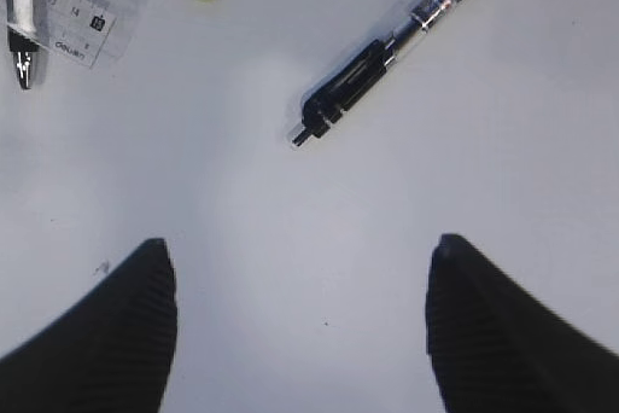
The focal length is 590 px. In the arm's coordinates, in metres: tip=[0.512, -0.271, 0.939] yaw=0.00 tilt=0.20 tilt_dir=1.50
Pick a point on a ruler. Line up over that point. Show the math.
Ruler: pixel (74, 7)
Where the gripper would land: (287, 111)
Offset right in the image ≈ -0.088 m
Offset up in the image ≈ 0.046 m
Image right, in the arm's axes = (cos(yaw), sin(yaw)) = (cos(0.00), sin(0.00)) = (1.000, 0.000)
Image up, in the arm's axes = (-sin(yaw), cos(yaw)) = (0.000, 1.000)
Move = offset right × image right + offset up × image up = -0.088 × (1.000, 0.000) + 0.046 × (0.000, 1.000) = (-0.088, 0.046) m
New position = tip + move = (0.512, -0.271) + (-0.088, 0.046) = (0.424, -0.225) m
Distance to move = √((-0.088)² + 0.046²) = 0.099 m
Lined up already (within 0.02 m)? 0.099 ≥ 0.02, so no
